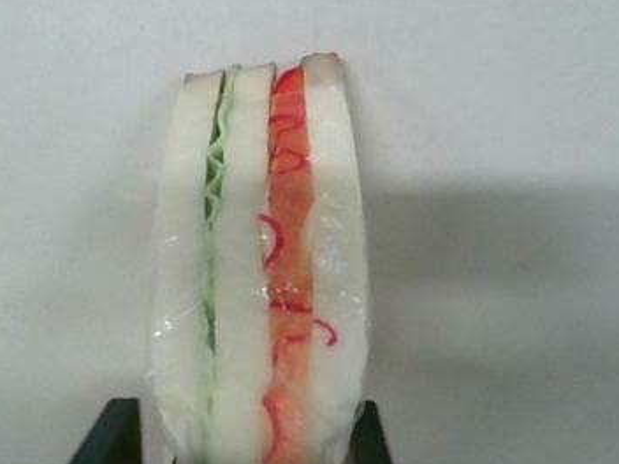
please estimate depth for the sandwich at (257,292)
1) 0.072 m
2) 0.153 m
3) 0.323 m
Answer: 2
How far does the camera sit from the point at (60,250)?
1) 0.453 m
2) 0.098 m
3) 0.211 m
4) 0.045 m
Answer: 3
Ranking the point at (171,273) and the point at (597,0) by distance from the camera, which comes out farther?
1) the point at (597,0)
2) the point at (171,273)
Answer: 1
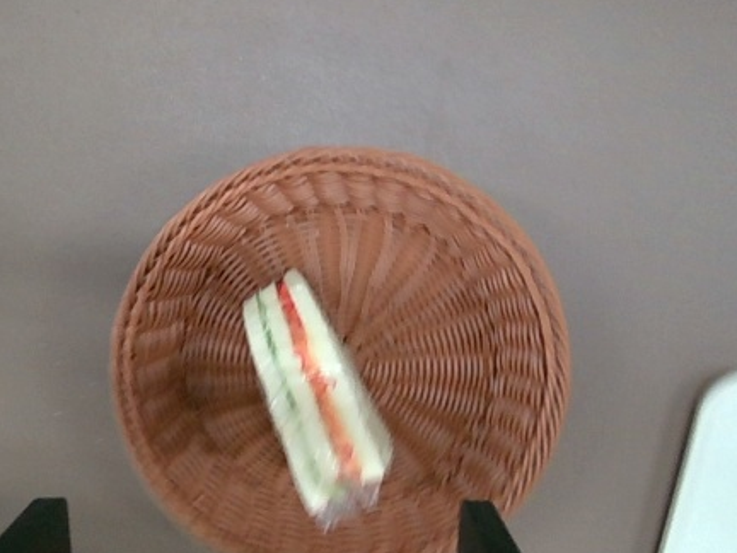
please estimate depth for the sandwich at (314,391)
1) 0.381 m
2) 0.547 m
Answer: 1
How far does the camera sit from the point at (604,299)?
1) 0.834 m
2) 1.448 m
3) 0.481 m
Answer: 3
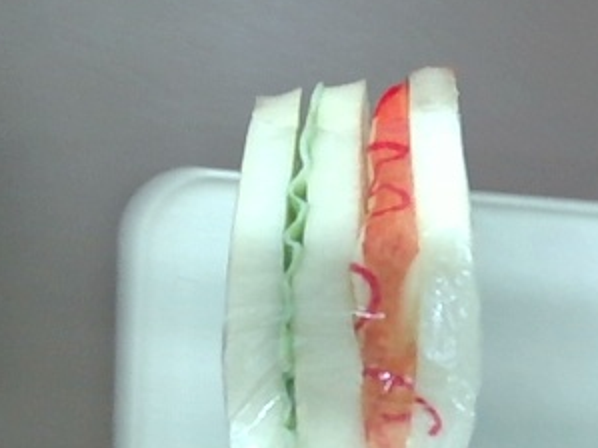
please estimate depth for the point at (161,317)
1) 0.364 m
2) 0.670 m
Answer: 1
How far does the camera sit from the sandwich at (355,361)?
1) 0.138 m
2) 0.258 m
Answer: 1
